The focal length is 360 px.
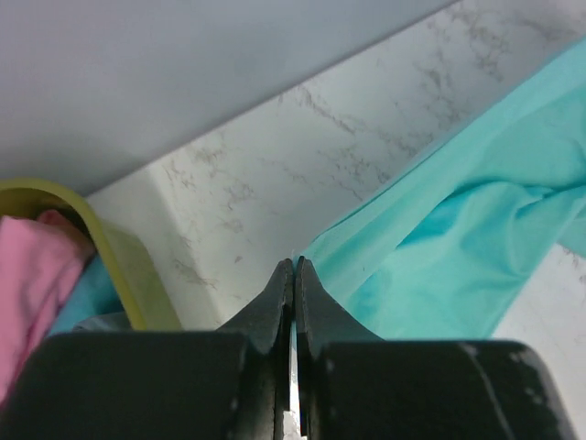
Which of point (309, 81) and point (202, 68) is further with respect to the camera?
point (309, 81)

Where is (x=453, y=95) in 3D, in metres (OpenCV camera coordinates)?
(0.219, -0.177, 0.503)

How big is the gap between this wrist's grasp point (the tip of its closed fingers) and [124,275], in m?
0.207

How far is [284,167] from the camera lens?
1.583 feet

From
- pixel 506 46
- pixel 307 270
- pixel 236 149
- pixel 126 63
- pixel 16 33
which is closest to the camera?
pixel 307 270

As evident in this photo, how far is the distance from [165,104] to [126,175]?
0.462 feet

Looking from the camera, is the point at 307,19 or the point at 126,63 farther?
the point at 307,19

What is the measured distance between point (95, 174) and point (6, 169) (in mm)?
99

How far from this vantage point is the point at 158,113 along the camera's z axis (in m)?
0.404

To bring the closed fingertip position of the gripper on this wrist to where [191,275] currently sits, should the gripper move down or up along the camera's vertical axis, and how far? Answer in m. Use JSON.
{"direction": "down", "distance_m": 0.050}

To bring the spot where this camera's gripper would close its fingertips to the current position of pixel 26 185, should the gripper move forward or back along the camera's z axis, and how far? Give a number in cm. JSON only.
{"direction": "forward", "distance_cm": 15.1}

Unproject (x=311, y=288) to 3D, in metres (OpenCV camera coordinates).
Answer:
(0.004, 0.020, 0.108)

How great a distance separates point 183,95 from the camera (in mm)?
398

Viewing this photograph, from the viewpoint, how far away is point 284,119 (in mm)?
494

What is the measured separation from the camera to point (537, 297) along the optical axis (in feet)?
1.502

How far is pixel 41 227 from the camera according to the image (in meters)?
0.315

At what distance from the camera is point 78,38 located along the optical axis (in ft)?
0.891

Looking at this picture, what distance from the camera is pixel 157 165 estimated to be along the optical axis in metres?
0.481

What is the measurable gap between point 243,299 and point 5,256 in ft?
0.802

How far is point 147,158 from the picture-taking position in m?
0.477

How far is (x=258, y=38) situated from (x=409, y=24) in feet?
0.878

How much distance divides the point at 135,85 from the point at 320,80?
25.6cm

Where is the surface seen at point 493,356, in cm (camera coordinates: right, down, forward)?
(1.8, 1.2, 3.2)

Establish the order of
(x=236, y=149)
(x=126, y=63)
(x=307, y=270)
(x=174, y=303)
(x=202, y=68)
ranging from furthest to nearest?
(x=236, y=149)
(x=174, y=303)
(x=202, y=68)
(x=126, y=63)
(x=307, y=270)

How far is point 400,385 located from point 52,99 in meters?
0.376

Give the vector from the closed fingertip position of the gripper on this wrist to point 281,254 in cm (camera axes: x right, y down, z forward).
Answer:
(-2.0, 2.4, 31.4)
